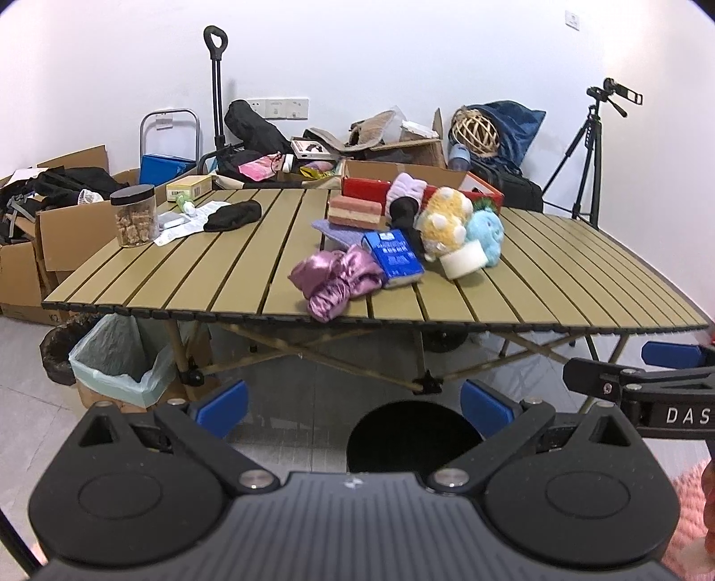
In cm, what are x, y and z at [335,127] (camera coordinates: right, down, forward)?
(-8.1, -69.6, 122.3)

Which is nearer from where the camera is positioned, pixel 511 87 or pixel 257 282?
pixel 257 282

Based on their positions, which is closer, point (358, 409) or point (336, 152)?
point (358, 409)

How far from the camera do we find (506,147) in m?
1.073

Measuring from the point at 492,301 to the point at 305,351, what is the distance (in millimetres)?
262

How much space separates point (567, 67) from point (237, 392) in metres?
1.778

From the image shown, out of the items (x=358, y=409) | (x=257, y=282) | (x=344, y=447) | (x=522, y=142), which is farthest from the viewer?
(x=522, y=142)

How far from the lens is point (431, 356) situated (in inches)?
40.96

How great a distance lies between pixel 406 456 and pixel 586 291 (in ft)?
1.472

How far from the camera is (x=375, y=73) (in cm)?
110.6

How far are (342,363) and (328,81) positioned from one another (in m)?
1.153

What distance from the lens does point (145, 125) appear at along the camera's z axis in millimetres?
1114

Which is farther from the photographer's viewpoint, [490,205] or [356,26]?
[356,26]

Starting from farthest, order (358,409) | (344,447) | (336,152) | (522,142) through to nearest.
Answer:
(522,142) → (336,152) → (358,409) → (344,447)

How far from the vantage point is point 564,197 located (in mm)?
1362

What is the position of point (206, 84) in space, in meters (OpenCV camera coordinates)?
(-0.617, -0.889, 1.068)

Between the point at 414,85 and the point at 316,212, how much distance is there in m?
0.901

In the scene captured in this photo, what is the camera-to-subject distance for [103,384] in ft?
1.400

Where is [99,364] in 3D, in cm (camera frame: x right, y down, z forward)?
(-50.7, 12.8, 51.0)

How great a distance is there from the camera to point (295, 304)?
36.5 cm

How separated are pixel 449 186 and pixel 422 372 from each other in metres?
0.532

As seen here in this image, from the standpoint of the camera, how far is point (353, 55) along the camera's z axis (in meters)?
1.062

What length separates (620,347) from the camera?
50.2 cm
